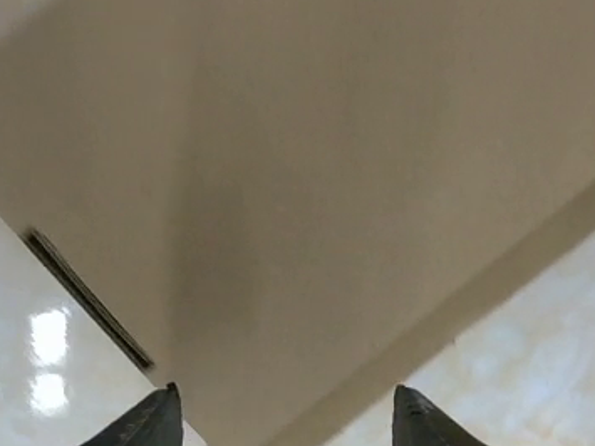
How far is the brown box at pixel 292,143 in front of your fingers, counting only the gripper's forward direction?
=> 72 millimeters
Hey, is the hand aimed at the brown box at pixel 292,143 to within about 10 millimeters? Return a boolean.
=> false
